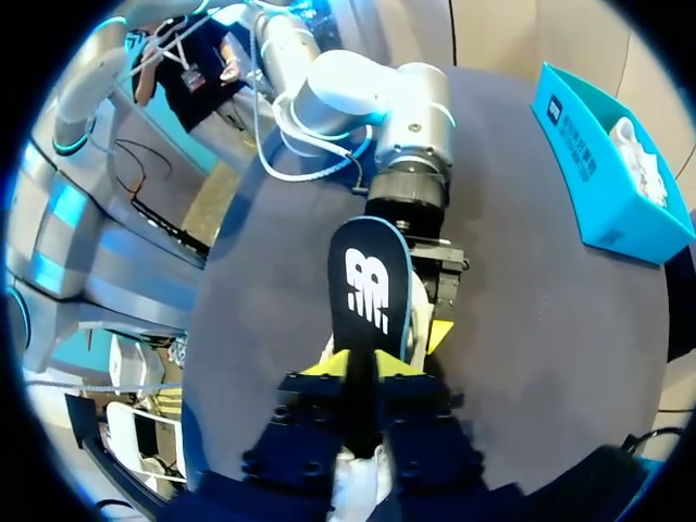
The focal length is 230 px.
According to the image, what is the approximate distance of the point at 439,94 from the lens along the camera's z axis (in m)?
0.221

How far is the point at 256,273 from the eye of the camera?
33.0 centimetres

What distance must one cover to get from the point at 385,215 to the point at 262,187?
0.323 metres

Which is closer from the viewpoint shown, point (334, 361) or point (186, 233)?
point (334, 361)

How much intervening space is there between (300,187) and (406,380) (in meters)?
0.363

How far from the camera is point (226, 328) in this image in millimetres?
309

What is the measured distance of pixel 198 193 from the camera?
1814 mm

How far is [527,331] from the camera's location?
21.6cm

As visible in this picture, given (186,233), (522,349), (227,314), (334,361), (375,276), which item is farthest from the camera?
(186,233)

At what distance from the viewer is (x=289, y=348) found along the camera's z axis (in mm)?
277

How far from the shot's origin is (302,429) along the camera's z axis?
6.2cm

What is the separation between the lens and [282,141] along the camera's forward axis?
1.442 ft

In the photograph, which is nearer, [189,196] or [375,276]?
[375,276]

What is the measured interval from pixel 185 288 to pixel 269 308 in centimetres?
49.2

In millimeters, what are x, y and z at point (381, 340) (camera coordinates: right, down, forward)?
(11, 47, 141)

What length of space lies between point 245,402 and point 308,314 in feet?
0.570

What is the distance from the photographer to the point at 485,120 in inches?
13.45

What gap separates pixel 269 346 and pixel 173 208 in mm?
2208

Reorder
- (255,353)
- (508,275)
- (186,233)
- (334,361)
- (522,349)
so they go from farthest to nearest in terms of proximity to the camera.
(186,233), (255,353), (508,275), (522,349), (334,361)

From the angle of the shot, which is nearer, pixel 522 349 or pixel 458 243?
pixel 522 349

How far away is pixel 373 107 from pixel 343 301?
8.87 inches

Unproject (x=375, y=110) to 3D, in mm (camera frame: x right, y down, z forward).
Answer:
(15, -193, 232)

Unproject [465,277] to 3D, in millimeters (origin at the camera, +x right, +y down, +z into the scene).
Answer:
(125, 12, 258)
